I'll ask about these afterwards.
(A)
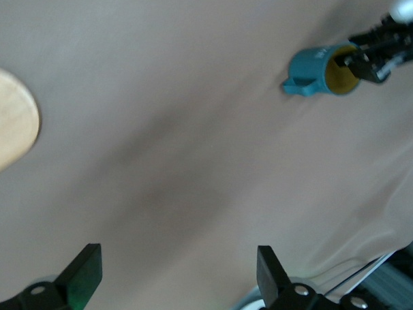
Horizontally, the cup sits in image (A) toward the right.
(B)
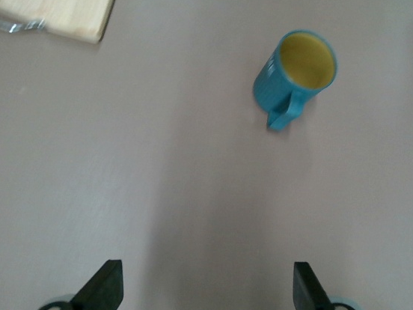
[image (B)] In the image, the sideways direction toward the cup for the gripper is right.
